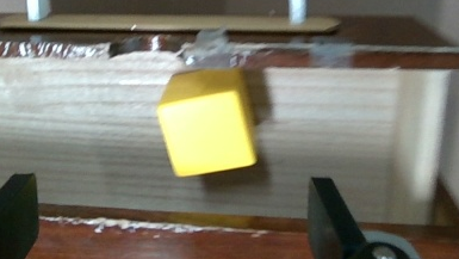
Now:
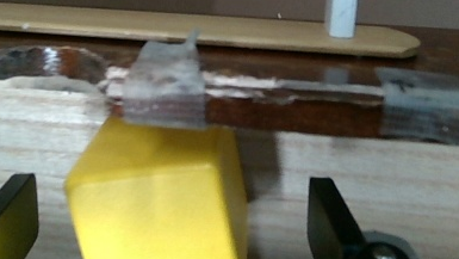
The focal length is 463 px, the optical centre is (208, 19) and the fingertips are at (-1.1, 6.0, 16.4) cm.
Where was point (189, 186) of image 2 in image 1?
[222, 103]
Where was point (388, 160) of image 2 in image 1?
[336, 94]
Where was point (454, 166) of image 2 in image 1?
[375, 95]
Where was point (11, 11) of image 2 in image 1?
[118, 19]
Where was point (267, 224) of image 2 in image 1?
[268, 138]
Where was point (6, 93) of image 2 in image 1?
[107, 68]
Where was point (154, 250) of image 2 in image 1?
[205, 140]
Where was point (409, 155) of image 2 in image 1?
[348, 90]
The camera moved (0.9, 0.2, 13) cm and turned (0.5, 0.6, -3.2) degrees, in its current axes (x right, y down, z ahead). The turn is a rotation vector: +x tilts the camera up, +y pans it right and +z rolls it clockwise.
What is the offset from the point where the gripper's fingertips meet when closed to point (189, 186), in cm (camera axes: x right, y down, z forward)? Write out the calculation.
In image 1: (222, 103)
Lens distortion: small
Corrected for the turn = (222, 103) rotated by (-0.5, -0.6, 3.2) degrees = (212, 108)
Shift in y = 108 - 186 = -78 px
Pixels from centre = 108 - 19 = 89 px
Depth = (focal length * move down - pixels from centre * move ahead) / shift = (463 * 0.2 - 89 * 13) / (-78) = (92.6 - 1157) / (-78) = -1064.4 / (-78) = 13.6 cm
Right of the camera = (x - centre x) * depth / focal length = (189 - 208) * 13.6 / 463 = -0.6 cm
Down from the camera = (y - centre y) * depth / focal length = (186 - 19) * 13.6 / 463 = 4.9 cm
From the fingertips = (right, down, depth) - fingertips = (-0.6, 4.9, 13.6) - (-1.1, 6.0, 16.4) = (0.5, -1.1, -2.8) cm
Would closing now pinch that exact spot? maybe
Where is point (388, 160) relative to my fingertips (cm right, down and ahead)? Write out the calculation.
In image 1: (336, 94)
Lens distortion: small
Corrected for the turn = (336, 94) rotated by (-0.5, -0.6, 3.2) degrees = (327, 105)
Shift in x = 327 - 388 = -61 px
Pixels from centre = 327 - 208 = 119 px
Depth = (focal length * move right - pixels from centre * move ahead) / shift = (463 * 0.9 - 119 * 13) / (-61) = (416.7 - 1547) / (-61) = -1130.3 / (-61) = 18.5 cm
Right of the camera = (x - centre x) * depth / focal length = (388 - 208) * 18.5 / 463 = 7.2 cm
Down from the camera = (y - centre y) * depth / focal length = (160 - 19) * 18.5 / 463 = 5.6 cm
From the fingertips = (right, down, depth) - fingertips = (7.2, 5.6, 18.5) - (-1.1, 6.0, 16.4) = (8.3, -0.4, 2.1) cm
Would closing now pinch that exact spot? no
